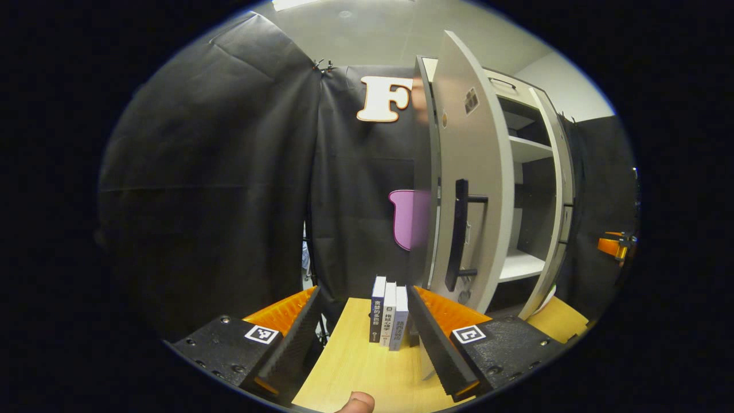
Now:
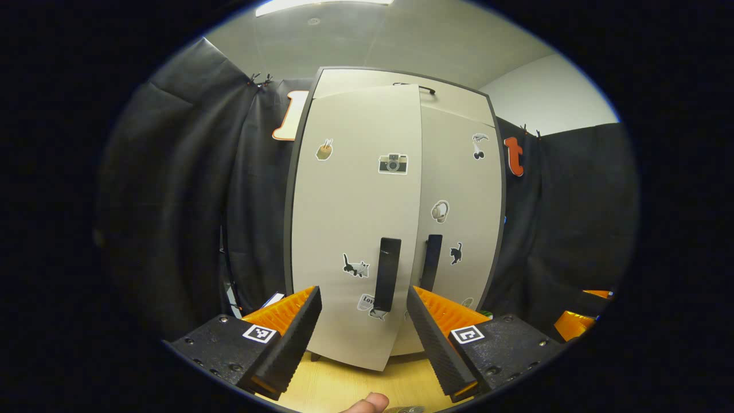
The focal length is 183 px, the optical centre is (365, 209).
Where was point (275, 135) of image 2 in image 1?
[360, 116]
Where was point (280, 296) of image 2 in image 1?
[383, 277]
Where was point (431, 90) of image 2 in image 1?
[512, 86]
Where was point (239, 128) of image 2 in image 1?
[316, 111]
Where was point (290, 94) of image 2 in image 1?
[363, 79]
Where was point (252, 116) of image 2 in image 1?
[324, 99]
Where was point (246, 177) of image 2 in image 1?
[331, 159]
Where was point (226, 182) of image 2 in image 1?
[310, 164]
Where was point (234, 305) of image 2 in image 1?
hidden
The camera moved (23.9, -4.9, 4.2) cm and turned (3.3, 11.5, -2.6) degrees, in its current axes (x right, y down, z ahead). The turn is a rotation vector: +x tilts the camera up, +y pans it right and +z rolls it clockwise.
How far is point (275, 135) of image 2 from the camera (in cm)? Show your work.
Same point in image 1: (360, 116)
Lens distortion: too large to triangulate
Depth by eye ≈ 65.8 cm
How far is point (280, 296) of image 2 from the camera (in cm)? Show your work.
Same point in image 1: (383, 277)
Lens distortion: too large to triangulate
Depth by eye ≈ 54.7 cm
